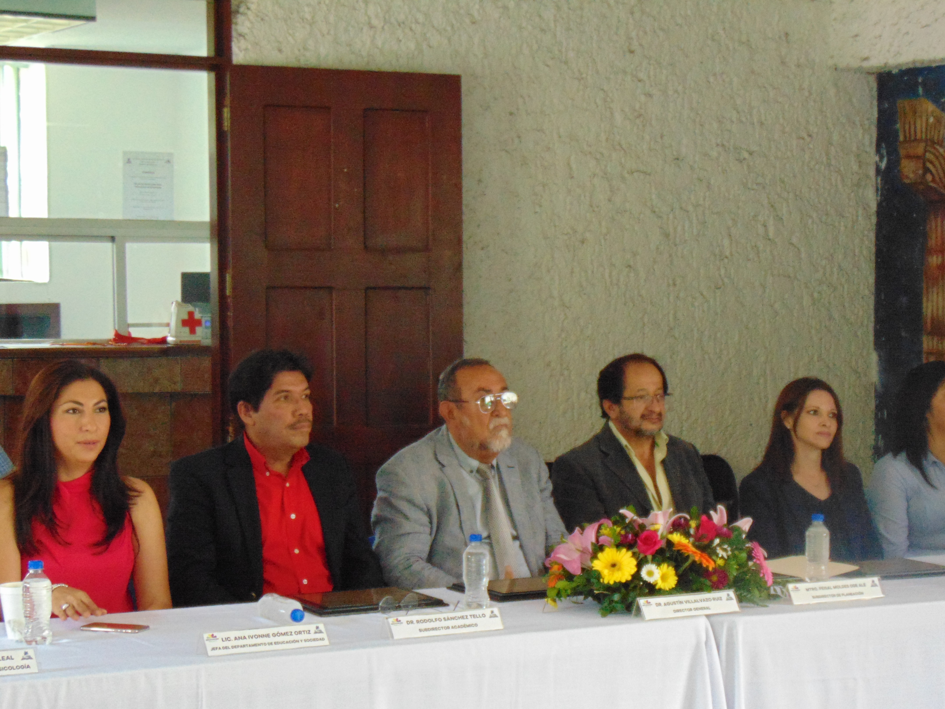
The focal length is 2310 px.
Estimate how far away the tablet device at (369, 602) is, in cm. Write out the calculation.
Edge pixels: (288, 596), (448, 603)
Physical span ≈ 40.1 cm
Apparent span = √((448 − 288)² + (603 − 596)²) = 160 px
Depth = focal length × physical span ÷ apparent span = 2310 × 40.1 ÷ 160 = 578.9 cm
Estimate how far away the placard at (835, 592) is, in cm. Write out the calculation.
Edge pixels: (789, 594), (880, 587)
Physical span ≈ 22.8 cm
Apparent span = √((880 − 789)² + (594 − 587)²) = 91 px
Depth = focal length × physical span ÷ apparent span = 2310 × 22.8 ÷ 91 = 578.8 cm
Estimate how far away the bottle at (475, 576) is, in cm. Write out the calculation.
Edge pixels: (476, 533), (476, 608)
Physical span ≈ 18.8 cm
Apparent span = 608 − 533 = 75 px
Depth = focal length × physical span ÷ apparent span = 2310 × 18.8 ÷ 75 = 579.0 cm
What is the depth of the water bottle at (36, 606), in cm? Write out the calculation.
Edge pixels: (37, 560), (36, 644)
Physical span ≈ 19.1 cm
Apparent span = √((37 − 36)² + (644 − 560)²) = 84 px
Depth = focal length × physical span ÷ apparent span = 2310 × 19.1 ÷ 84 = 525.2 cm
